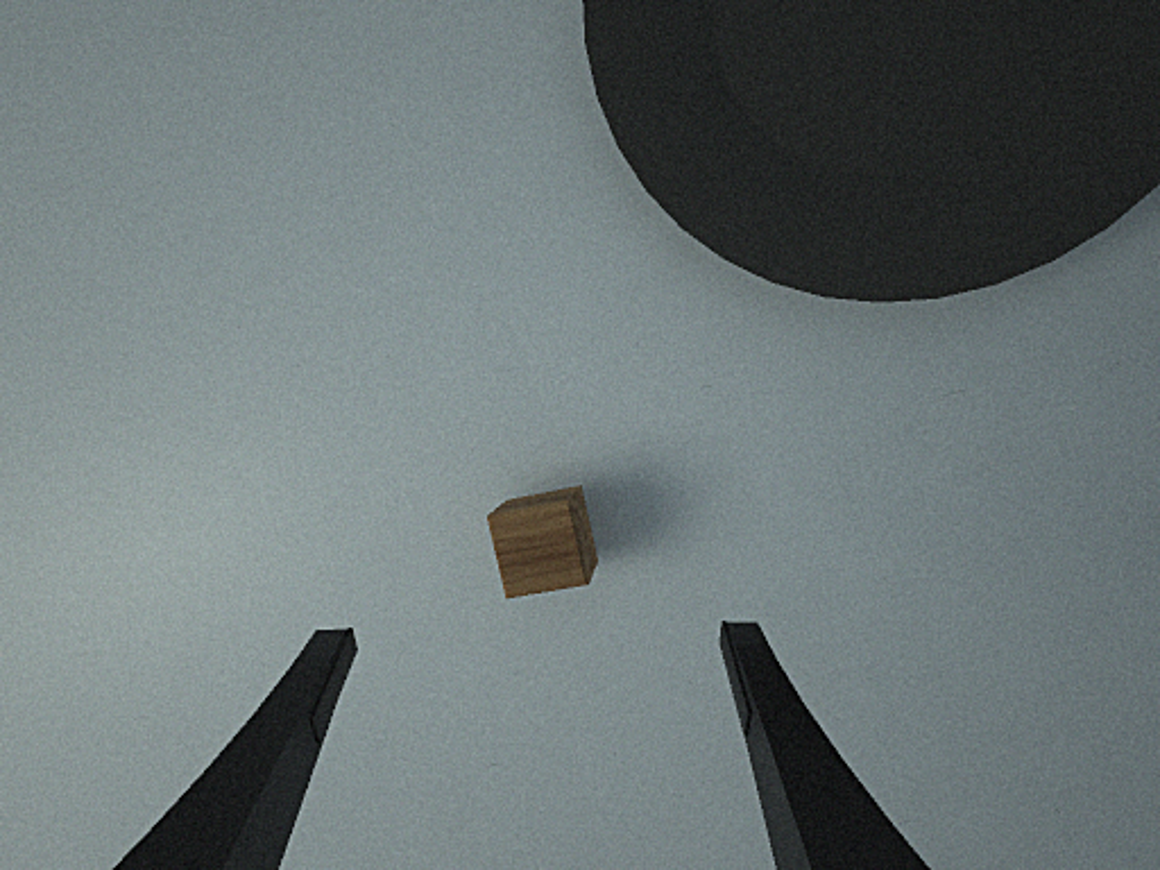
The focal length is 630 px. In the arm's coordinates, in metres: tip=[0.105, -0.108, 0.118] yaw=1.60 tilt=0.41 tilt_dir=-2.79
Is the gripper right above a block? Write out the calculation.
Block: at (542, 542)
Going straight down, the gripper lands at: (597, 514)
Gap right in the picture ≈ -0.015 m
Gap up in the picture ≈ -0.003 m
Picture right, in the arm's axes = (cos(yaw), sin(yaw)) = (cos(1.60), sin(1.60)) = (-0.029, 1.000)
Picture up, in the arm's axes = (-sin(yaw), cos(yaw)) = (-1.000, -0.029)
Move = gap right * picture right + gap up * picture up = -0.015 * (-0.029, 1.000) + (-0.003) * (-1.000, -0.029) = (0.003, -0.015) m
New position = tip + move = (0.105, -0.108) + (0.003, -0.015) = (0.108, -0.123) m
Distance to move = sqrt(0.003^2 + (-0.015)^2) = 0.015 m
Lined up (within 0.02 m)? 0.015 < 0.02, so yes
